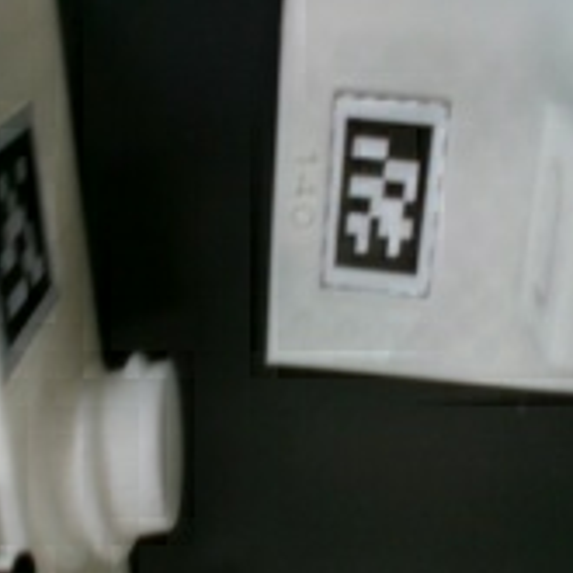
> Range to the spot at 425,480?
Roughly 6.4 in
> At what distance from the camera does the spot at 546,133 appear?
Roughly 5.6 in
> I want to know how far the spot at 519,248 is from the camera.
Roughly 5.8 in
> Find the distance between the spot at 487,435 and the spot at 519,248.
Roughly 1.3 in
